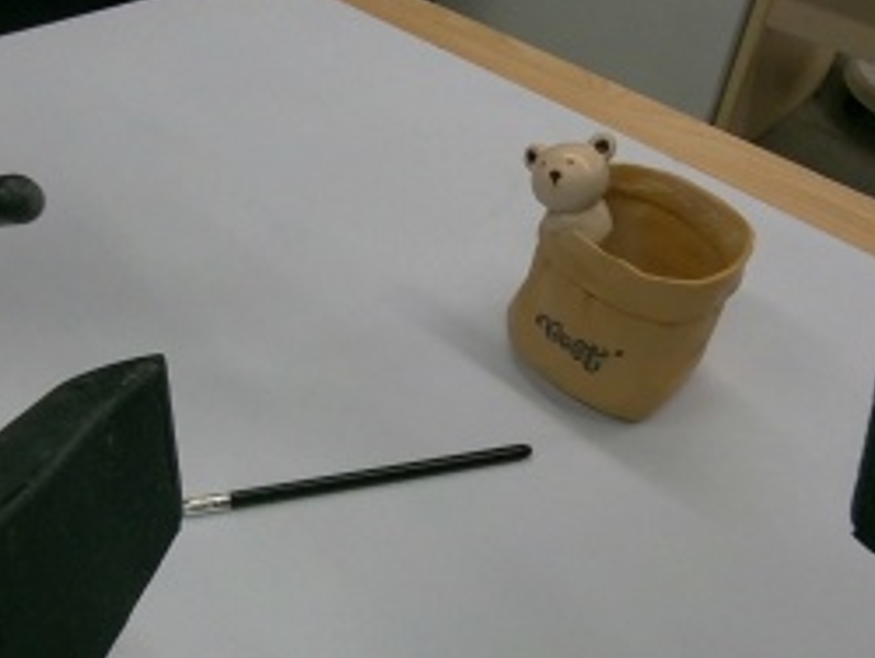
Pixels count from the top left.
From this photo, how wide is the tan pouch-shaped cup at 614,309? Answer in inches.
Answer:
Approx. 2.9 inches
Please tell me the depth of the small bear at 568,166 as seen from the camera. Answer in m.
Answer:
Approx. 0.264 meters
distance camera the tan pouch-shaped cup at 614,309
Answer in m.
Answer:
Approx. 0.275 meters
